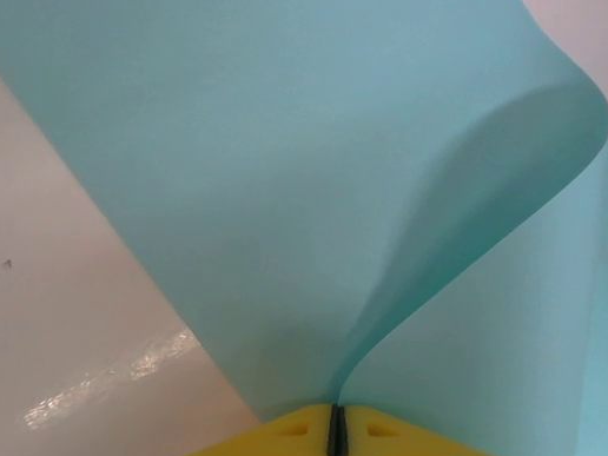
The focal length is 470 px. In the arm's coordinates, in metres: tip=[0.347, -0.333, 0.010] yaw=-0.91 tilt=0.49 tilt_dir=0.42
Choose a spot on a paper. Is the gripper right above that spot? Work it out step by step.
Paper: at (312, 149)
Spot straight below the gripper: (338, 424)
Gap right in the picture ≈ -0.005 m
Gap up in the picture ≈ 0.056 m
Picture right, in the arm's axes = (cos(yaw), sin(yaw)) = (cos(-0.91), sin(-0.91)) = (0.614, -0.790)
Picture up, in the arm's axes = (-sin(yaw), cos(yaw)) = (0.790, 0.614)
Move = gap right · picture right + gap up · picture up = -0.005 · (0.614, -0.790) + 0.056 · (0.790, 0.614) = (0.041, 0.038) m
New position = tip + move = (0.347, -0.333) + (0.041, 0.038) = (0.388, -0.295) m
Distance to move = √(0.041² + 0.038²) = 0.056 m
Lined up (within 0.02 m)? 0.056 ≥ 0.02, so no
